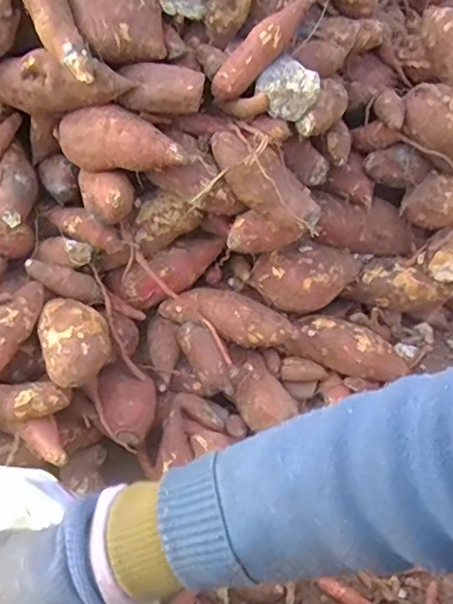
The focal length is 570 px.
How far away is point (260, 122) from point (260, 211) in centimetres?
8.8

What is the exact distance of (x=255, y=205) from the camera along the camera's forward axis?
591mm

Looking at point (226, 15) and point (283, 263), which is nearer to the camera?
point (226, 15)

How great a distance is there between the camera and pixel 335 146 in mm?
638

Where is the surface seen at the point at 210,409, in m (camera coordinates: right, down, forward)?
(-0.019, 0.131, 0.692)

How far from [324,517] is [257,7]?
0.501 metres

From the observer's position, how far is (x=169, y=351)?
68.0 cm

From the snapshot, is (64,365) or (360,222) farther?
(360,222)

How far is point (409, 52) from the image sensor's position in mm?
713

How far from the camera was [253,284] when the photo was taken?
709 millimetres

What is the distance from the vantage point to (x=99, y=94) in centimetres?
53.3

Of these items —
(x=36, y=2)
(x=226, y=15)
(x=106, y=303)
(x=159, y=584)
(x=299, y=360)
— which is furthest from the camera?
(x=299, y=360)

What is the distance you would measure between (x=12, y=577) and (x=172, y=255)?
421 mm

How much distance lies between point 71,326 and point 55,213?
14.0 centimetres

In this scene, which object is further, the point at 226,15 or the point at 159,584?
the point at 226,15

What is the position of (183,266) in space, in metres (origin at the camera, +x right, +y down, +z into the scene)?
(-0.052, -0.042, 0.680)

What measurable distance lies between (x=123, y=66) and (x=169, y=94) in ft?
0.177

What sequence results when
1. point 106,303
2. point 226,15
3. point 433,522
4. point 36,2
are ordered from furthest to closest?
1. point 106,303
2. point 226,15
3. point 36,2
4. point 433,522

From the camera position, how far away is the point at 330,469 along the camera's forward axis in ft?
0.907

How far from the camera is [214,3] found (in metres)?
0.559

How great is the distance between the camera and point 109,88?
1.720 feet

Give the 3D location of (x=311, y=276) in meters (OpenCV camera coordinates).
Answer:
(0.099, -0.029, 0.674)

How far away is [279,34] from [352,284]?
1.065 ft
